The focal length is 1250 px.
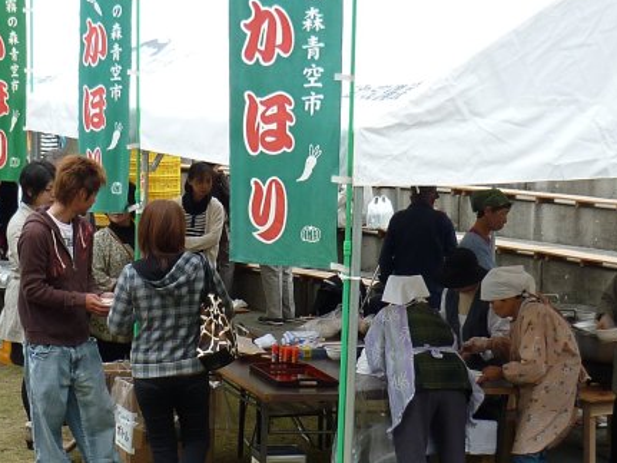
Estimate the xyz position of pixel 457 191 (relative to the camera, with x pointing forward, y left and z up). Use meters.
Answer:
(16.43, -1.96, 0.53)

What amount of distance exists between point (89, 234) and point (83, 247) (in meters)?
0.12

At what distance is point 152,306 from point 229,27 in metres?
1.46

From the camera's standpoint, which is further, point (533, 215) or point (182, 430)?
point (533, 215)

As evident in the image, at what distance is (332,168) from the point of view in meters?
5.48

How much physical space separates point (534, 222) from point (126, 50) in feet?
29.2

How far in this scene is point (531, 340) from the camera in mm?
6893

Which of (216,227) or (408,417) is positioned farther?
(216,227)

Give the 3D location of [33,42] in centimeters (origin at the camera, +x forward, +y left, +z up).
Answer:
(1057, 234, 161)

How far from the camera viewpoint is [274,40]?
556 cm

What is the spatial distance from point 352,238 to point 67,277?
6.35ft

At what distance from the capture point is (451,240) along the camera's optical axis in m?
10.4

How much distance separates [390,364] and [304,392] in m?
0.52

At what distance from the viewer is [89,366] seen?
6950mm

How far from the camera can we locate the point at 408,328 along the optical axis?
6.58 m

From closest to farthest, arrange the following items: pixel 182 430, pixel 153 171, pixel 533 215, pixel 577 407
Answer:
pixel 182 430
pixel 577 407
pixel 153 171
pixel 533 215

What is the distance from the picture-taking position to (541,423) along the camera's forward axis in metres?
6.97

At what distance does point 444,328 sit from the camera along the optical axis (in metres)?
6.61

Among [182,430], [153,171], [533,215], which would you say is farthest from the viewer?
[533,215]

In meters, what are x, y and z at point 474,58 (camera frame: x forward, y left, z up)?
(5.38, -0.72, 0.75)

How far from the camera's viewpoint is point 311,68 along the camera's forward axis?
216 inches

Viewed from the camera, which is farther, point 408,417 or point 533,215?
point 533,215

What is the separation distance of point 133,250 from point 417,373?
2.55m
